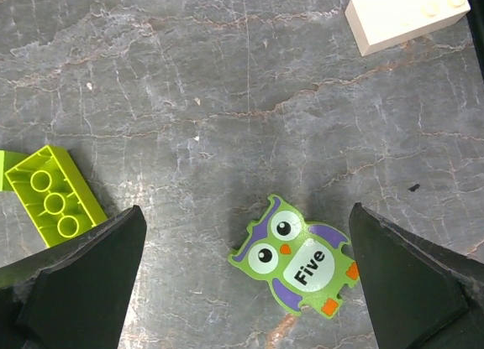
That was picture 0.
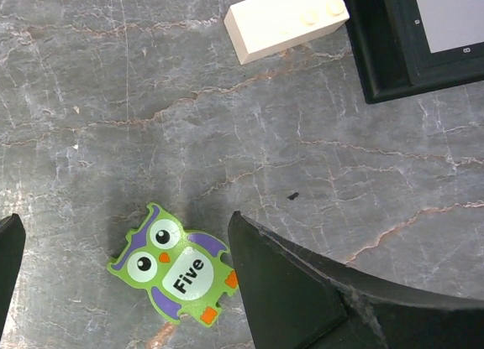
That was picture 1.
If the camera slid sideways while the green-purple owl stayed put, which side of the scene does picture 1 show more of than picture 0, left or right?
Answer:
Right.
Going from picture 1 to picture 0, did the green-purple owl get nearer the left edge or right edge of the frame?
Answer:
Right edge.
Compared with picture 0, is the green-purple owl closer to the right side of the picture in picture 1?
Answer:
No.
